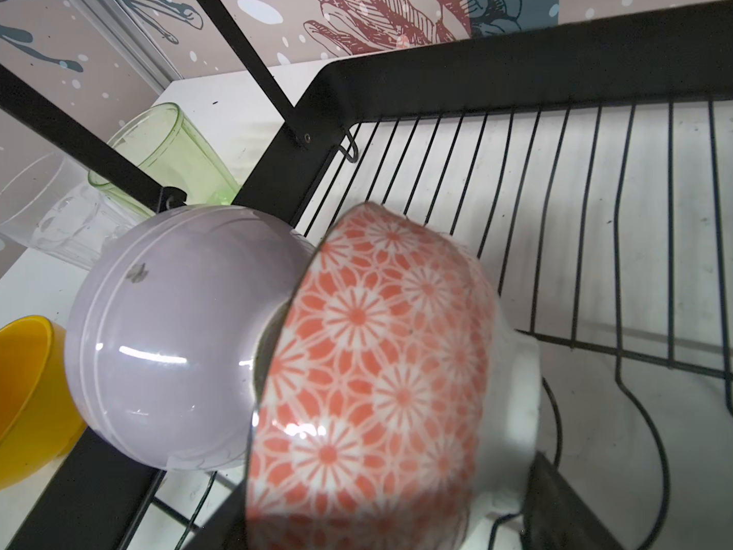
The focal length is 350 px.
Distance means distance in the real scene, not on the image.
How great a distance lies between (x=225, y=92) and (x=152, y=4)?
188 mm

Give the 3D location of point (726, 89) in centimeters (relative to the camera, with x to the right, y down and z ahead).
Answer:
(19.2, -9.2, 16.3)

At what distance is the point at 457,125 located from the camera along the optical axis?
253 millimetres

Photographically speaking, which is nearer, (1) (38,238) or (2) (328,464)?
(2) (328,464)

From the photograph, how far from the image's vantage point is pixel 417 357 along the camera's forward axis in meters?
0.07

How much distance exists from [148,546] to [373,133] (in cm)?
29.6

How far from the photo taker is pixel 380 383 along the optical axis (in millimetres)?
69

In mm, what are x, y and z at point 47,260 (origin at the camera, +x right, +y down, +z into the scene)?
(-385, -16, 465)

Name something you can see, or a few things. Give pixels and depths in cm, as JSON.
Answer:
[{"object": "lilac bowl", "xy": [178, 342], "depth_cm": 12.1}, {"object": "pink-patterned bowl", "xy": [379, 368], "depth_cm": 7.0}]

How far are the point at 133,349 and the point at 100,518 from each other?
4.71 inches

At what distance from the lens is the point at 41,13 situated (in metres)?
0.53

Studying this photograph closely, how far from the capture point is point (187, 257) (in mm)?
131

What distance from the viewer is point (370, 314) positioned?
73 millimetres

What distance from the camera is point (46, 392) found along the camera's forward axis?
9.70 inches

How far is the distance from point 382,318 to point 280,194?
0.633 ft

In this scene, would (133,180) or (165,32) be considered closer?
(133,180)

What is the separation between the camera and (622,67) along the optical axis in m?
0.18

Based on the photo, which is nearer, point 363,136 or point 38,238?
point 363,136
